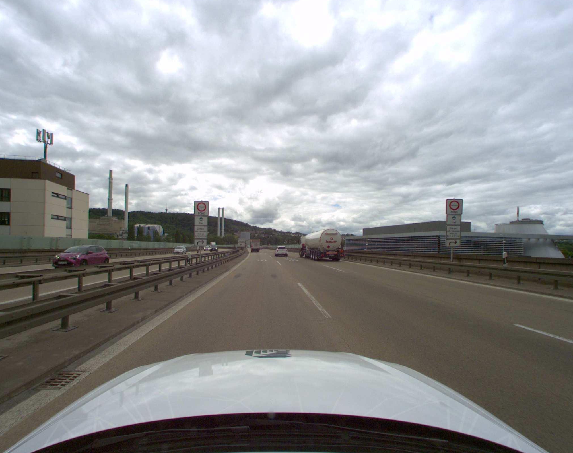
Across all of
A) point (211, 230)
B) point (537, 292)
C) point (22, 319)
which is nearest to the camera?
point (22, 319)

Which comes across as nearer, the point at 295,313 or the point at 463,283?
the point at 295,313

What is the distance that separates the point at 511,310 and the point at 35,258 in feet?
90.7

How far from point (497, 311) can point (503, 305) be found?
0.94 metres

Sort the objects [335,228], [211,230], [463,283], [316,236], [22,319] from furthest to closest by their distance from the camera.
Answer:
1. [316,236]
2. [335,228]
3. [211,230]
4. [463,283]
5. [22,319]

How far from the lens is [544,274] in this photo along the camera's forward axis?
10.1 meters

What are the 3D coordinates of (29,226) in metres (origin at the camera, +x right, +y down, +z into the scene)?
(-44.50, -0.07, 44.24)

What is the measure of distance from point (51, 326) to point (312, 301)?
19.2 feet

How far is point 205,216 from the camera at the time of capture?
52.3 ft

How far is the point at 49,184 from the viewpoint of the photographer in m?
46.5

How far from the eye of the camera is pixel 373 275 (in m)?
14.9

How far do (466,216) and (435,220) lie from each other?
1.46 m

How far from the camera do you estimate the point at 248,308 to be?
22.4ft

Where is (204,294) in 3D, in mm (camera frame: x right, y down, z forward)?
(-2739, 2217, 8779)

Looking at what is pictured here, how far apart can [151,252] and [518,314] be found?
44.8 m

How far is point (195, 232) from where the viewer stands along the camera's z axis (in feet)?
51.7

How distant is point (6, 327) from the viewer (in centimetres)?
301

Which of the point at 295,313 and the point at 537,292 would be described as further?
the point at 537,292

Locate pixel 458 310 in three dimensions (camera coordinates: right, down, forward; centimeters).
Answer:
(406, 200, 682)

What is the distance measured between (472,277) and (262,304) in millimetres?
11329

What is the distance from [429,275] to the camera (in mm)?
14856

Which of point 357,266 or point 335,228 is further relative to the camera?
point 335,228

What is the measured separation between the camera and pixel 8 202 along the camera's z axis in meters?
44.0
